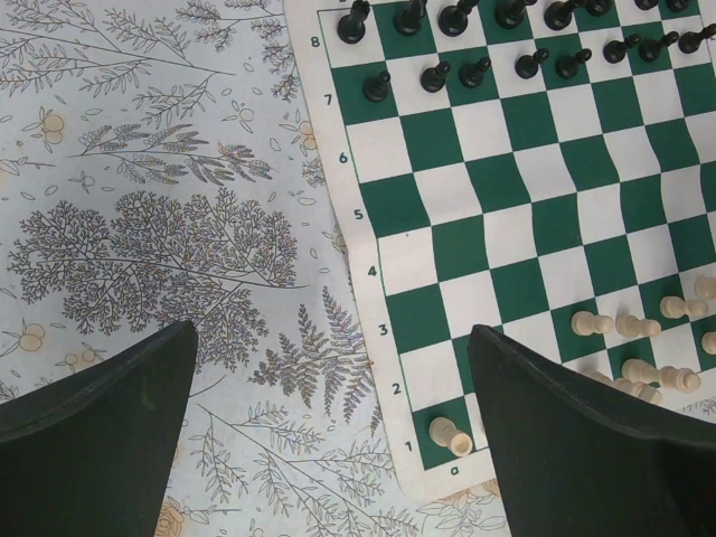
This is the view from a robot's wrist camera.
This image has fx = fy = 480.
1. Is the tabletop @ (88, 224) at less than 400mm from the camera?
Yes.
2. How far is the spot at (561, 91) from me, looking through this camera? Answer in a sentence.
The spot at (561, 91) sits 340mm from the camera.
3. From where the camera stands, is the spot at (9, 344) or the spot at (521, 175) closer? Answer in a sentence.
Out of the spot at (9, 344) and the spot at (521, 175), closest to the camera is the spot at (9, 344).
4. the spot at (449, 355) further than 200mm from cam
Yes.
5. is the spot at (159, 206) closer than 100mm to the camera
No.
